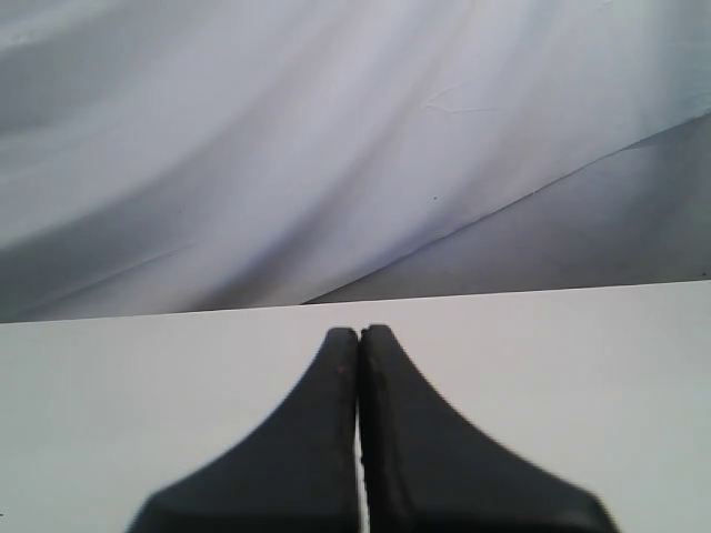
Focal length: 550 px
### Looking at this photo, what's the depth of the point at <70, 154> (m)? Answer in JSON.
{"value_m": 0.898}

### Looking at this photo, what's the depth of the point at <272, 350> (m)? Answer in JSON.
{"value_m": 0.599}

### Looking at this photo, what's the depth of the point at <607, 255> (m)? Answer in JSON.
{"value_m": 1.038}

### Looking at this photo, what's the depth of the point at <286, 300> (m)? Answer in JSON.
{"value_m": 1.004}

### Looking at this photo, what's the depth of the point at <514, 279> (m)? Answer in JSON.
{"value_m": 1.038}

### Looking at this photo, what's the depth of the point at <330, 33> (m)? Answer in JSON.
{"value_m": 0.873}

